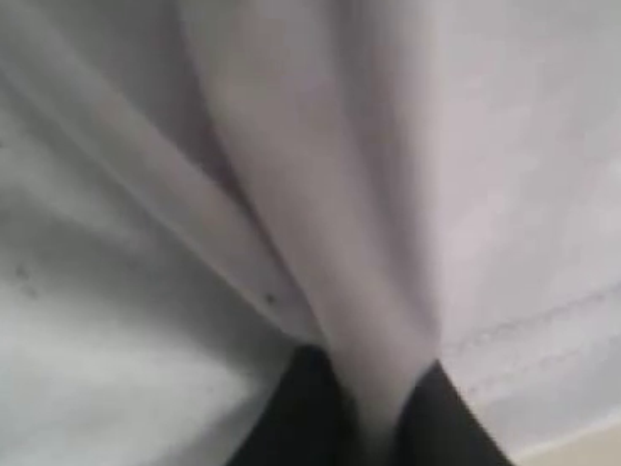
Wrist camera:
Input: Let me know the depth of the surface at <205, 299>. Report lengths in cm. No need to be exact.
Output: 12 centimetres
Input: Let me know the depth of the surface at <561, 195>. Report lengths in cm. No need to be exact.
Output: 12 centimetres
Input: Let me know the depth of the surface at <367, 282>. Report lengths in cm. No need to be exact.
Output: 12 centimetres
